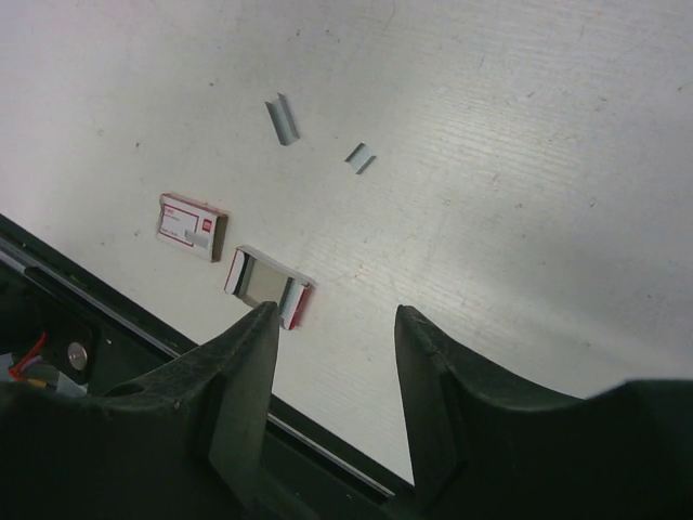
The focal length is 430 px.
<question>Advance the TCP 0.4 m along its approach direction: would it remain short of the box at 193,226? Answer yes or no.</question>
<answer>no</answer>
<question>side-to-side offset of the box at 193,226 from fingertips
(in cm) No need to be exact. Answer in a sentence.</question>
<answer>The arm's lateral step to align the jaws with the box at 193,226 is 12 cm to the left.</answer>
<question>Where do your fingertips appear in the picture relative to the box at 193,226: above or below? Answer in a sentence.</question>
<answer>In the picture, the fingertips are below the box at 193,226.</answer>
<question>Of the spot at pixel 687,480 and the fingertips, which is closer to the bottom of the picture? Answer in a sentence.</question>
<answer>The spot at pixel 687,480 is nearer the bottom of the picture than the fingertips.</answer>
